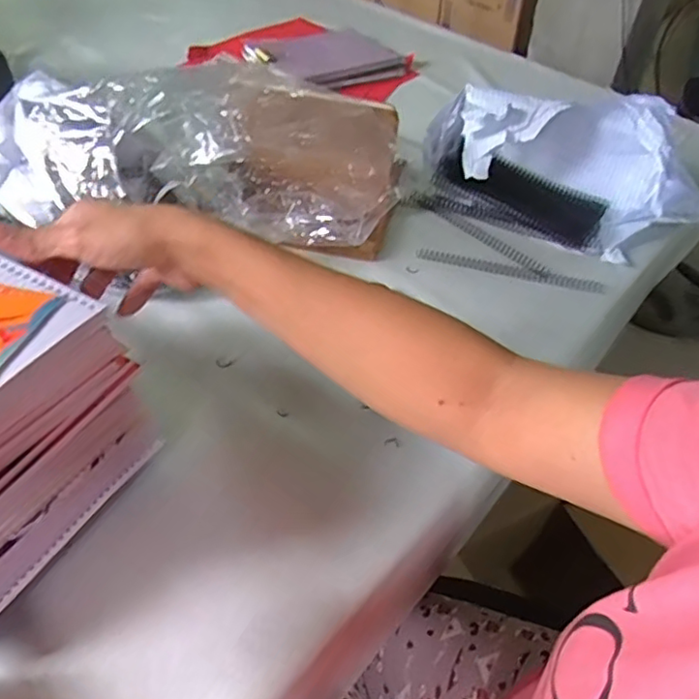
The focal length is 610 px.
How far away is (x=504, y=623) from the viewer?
1.909 ft

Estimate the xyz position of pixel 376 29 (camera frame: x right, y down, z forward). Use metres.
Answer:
(0.050, -0.584, 1.148)

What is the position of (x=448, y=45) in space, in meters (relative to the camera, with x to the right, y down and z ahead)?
(0.172, -0.523, 1.074)

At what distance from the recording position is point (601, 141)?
2.464 feet

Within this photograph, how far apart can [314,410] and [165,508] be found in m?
0.150

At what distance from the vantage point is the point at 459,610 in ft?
1.954

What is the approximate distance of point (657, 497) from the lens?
270mm

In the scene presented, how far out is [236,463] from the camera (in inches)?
19.95

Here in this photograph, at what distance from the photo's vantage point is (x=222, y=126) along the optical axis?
1.639 feet

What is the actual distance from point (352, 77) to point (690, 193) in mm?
544

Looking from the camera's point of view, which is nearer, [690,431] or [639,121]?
[690,431]

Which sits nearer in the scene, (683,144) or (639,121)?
(639,121)

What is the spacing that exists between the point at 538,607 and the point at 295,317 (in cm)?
114.3

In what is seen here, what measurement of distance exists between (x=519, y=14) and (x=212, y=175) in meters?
1.477

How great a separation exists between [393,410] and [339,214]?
11.84 inches

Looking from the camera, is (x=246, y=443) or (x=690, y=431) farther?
(x=246, y=443)

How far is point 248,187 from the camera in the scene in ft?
2.190

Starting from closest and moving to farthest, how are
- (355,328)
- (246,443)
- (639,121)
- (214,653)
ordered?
(355,328)
(214,653)
(246,443)
(639,121)

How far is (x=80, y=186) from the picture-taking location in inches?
22.19

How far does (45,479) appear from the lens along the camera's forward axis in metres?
0.411

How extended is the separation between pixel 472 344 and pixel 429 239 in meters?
0.377

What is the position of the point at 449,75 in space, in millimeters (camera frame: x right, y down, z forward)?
(165, -447, 1016)

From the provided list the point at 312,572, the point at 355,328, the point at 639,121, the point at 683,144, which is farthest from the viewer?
the point at 683,144
